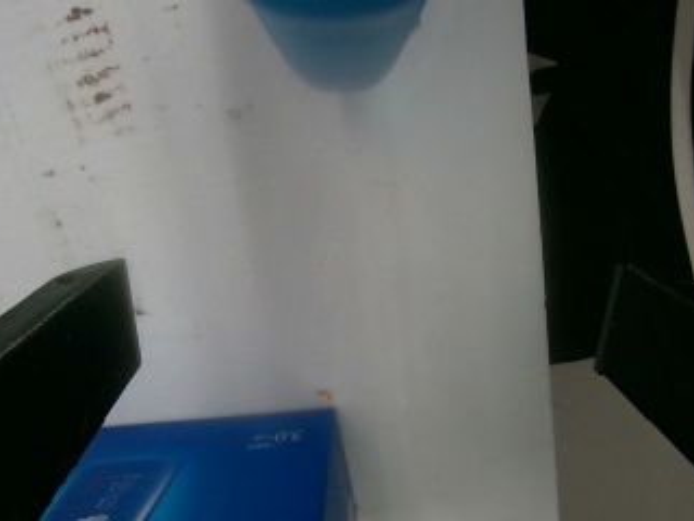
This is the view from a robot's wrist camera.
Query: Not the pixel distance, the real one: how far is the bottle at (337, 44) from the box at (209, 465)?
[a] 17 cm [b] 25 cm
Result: b
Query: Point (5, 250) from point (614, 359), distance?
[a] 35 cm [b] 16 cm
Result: a
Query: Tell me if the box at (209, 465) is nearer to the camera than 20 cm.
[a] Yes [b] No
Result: b
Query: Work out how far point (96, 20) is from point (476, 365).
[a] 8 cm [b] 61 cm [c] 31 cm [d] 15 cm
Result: c
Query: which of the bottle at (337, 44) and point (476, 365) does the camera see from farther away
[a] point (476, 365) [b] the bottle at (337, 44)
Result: a
